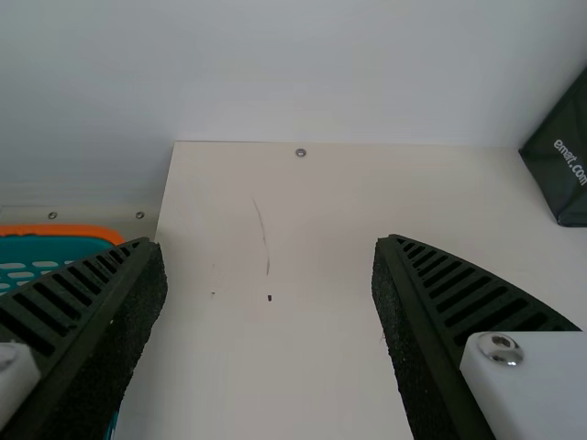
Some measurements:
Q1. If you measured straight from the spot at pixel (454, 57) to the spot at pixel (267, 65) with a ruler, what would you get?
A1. 207 mm

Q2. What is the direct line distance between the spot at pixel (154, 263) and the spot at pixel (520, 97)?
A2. 487 mm

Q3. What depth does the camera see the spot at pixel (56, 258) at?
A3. 373 mm

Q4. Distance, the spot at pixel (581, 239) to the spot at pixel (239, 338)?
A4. 416 mm

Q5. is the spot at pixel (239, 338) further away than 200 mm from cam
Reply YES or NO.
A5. YES

